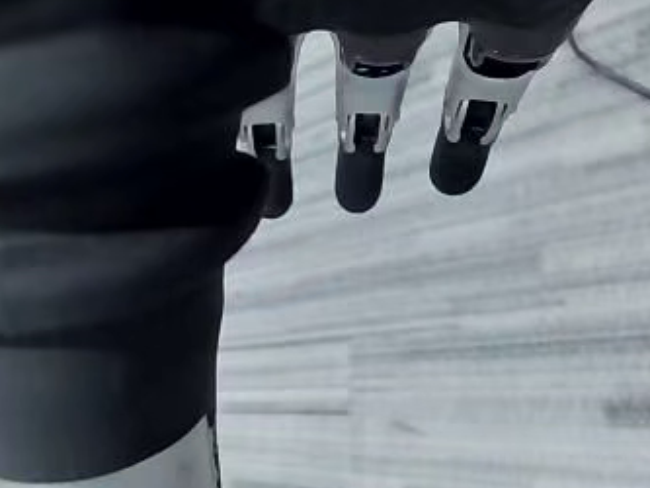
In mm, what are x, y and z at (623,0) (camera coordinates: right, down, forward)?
(329, -266, 729)

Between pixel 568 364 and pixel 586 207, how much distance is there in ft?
0.562

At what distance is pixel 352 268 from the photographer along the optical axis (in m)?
0.841

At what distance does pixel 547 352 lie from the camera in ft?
2.139

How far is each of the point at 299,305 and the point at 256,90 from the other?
0.828 metres

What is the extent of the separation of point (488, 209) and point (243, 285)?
411 millimetres

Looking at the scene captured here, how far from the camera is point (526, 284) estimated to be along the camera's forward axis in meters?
0.688

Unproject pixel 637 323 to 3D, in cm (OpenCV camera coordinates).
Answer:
(31.0, 8.1, 61.4)

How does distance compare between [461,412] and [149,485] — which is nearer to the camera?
[149,485]

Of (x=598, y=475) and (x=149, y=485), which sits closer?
(x=149, y=485)

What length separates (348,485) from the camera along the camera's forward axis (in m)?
0.746

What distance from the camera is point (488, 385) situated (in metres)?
0.677

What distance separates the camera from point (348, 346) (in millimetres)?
808

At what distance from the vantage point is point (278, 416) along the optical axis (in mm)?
844

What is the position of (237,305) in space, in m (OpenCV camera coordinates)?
(-0.145, 0.102, 0.956)

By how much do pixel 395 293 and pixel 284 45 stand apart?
737 millimetres

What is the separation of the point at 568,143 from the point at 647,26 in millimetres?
140

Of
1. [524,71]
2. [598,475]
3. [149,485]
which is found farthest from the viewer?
[598,475]

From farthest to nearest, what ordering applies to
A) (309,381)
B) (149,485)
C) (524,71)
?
(309,381)
(524,71)
(149,485)

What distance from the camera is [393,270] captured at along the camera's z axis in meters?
0.799

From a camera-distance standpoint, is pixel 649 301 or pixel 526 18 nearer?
pixel 526 18

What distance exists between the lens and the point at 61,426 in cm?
5.8

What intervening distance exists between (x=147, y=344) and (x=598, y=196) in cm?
69.2
